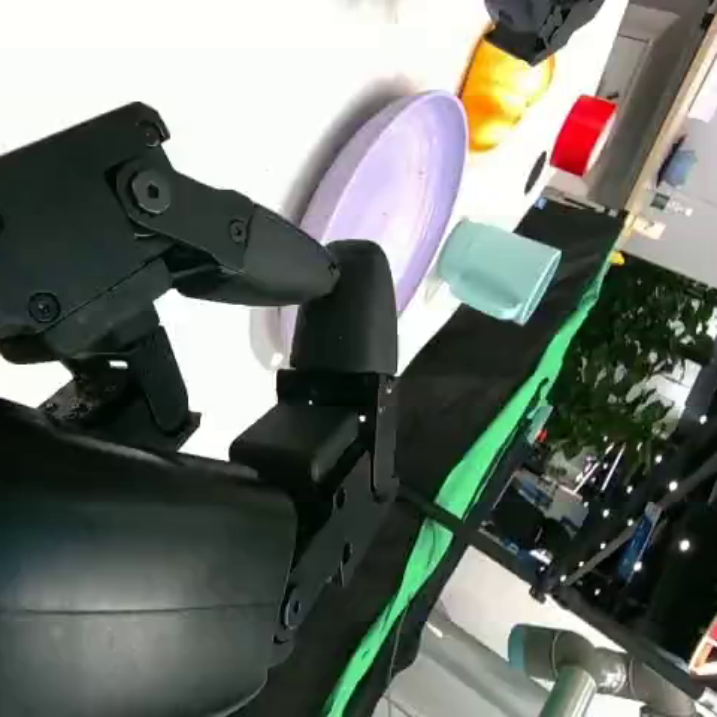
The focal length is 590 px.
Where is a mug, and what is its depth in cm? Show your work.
Position in the image: (498, 269)
Edge pixels: (480, 311), (509, 232)
Size in the image = √((509 - 480)² + (311 - 232)²) = 84 px
Actual size ≈ 8.2 cm
Depth = focal length × actual size / size in the image = 590 × 8.2 / 84 = 57.6 cm
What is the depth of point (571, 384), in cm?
425.1
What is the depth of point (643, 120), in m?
2.10
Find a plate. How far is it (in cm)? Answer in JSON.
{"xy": [390, 179], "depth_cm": 37.6}
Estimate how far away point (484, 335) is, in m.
1.03
